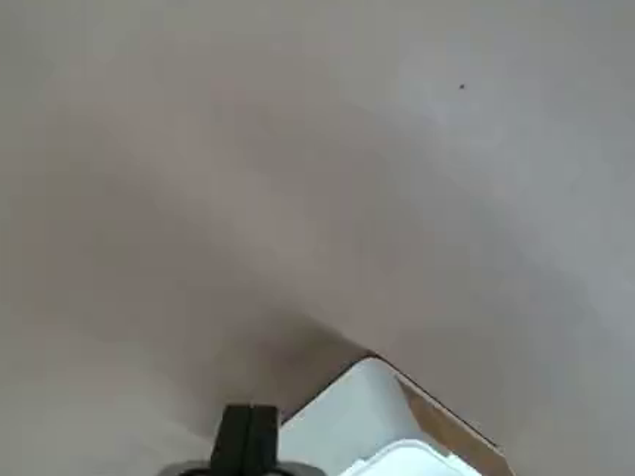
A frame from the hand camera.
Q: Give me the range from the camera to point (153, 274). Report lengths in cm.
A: 41.7cm
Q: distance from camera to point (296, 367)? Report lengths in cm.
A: 47.5cm
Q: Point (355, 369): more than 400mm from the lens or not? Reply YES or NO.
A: YES
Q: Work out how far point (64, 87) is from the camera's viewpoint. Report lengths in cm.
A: 35.0cm
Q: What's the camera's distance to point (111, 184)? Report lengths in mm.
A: 382mm
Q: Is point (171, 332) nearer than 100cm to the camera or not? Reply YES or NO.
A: YES
